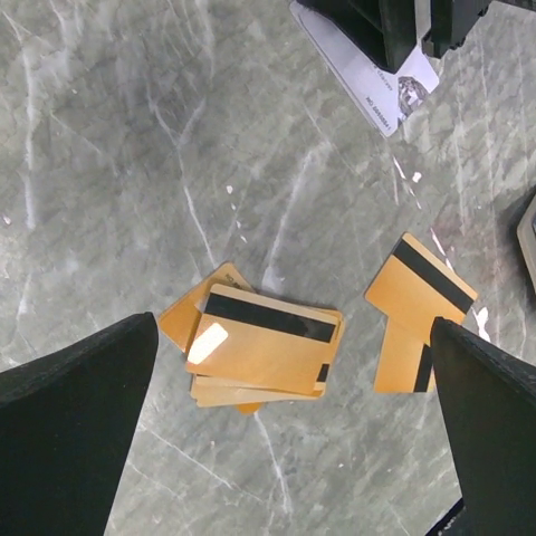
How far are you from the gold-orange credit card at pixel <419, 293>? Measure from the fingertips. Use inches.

approx. 8.2 inches

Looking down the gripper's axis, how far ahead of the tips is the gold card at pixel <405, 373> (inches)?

approx. 3.3 inches

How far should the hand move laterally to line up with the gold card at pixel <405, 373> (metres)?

right by 0.074 metres

